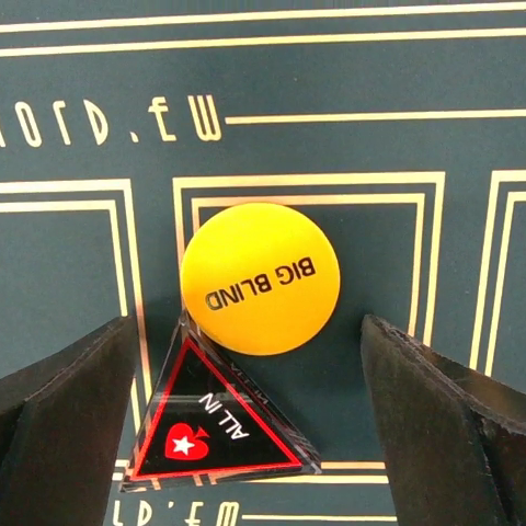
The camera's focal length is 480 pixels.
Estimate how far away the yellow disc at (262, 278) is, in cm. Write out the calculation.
True size ≈ 4.8 cm
Edge pixels: (180, 278), (339, 278)
Size in the image = 339 - 180 = 159 px
Distance from the camera = focal length * true size / size in the image = 480 * 4.8 / 159 = 14.5 cm
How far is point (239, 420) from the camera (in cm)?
15.5
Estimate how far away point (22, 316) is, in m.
0.155
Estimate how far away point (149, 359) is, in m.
0.158
